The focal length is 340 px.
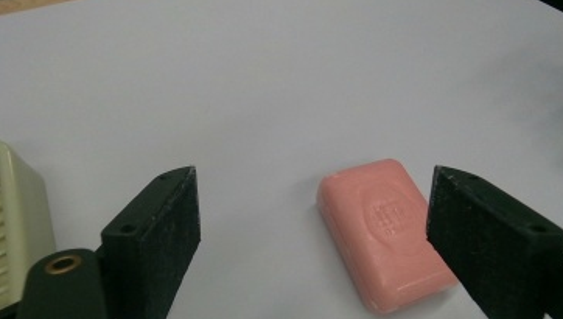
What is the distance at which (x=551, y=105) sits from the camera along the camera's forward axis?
0.956 feet

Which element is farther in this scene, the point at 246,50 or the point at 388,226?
the point at 246,50

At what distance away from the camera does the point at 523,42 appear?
348 mm

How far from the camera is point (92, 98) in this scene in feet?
0.82

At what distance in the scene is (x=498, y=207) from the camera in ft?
0.25

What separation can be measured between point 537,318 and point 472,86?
27.2 centimetres

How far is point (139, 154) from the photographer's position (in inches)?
8.77

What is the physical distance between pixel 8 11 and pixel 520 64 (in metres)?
0.48

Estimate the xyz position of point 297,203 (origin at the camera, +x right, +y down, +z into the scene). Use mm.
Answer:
(10, 27, 211)

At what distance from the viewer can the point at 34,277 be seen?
6.0 cm

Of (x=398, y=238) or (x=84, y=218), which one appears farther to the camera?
(x=84, y=218)

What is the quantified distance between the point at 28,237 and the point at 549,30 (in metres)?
0.49

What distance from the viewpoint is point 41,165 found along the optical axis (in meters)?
0.21

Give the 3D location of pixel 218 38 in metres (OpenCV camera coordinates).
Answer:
(-0.057, -0.110, 0.308)

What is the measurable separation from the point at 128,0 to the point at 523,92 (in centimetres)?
37.8

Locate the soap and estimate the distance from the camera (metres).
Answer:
(383,231), 0.171 metres

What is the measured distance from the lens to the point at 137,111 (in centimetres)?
24.6

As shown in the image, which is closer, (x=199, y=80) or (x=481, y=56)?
(x=199, y=80)
